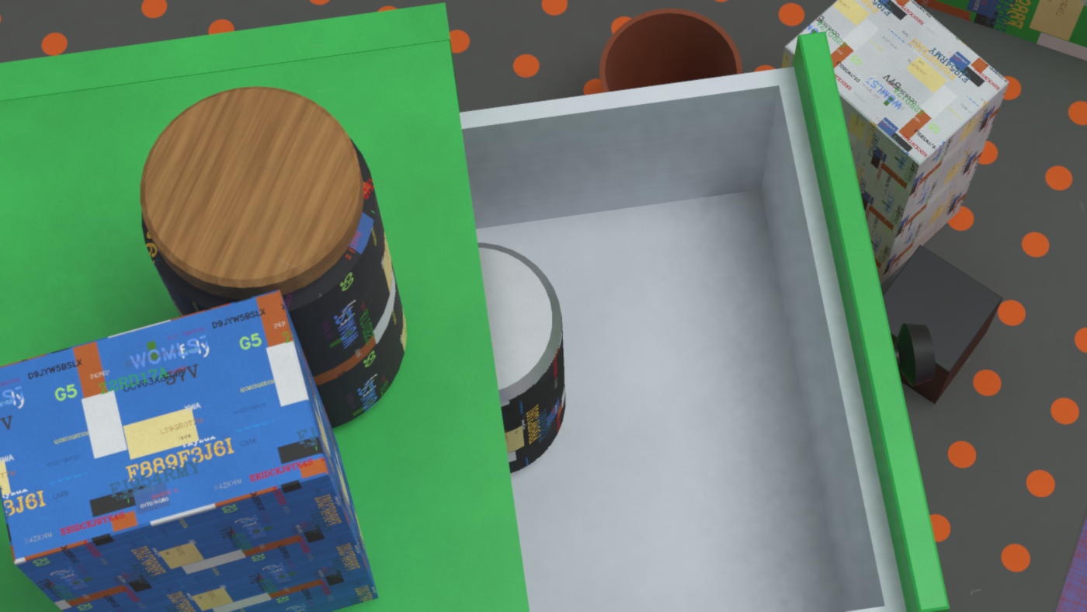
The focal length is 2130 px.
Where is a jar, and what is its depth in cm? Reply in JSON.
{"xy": [281, 227], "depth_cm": 69.3}
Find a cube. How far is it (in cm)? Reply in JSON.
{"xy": [943, 312], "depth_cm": 113.8}
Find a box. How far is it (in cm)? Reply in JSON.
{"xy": [180, 471], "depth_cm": 65.2}
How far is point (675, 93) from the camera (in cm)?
92.7
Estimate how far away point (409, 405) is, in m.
0.829
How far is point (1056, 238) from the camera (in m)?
1.209
